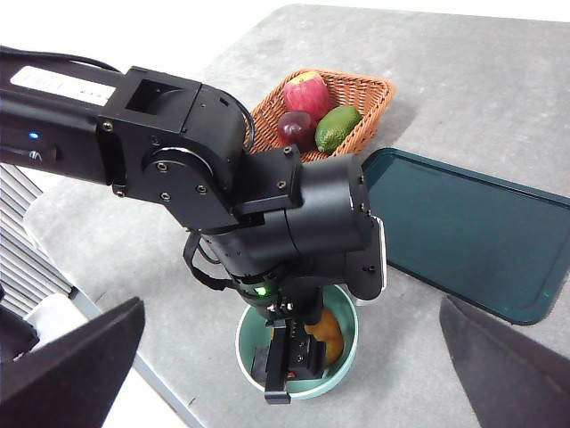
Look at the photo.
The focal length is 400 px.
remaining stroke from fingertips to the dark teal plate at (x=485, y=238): 29.8 centimetres
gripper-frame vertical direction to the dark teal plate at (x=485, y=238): down
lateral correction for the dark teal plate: 21.2 centimetres to the right
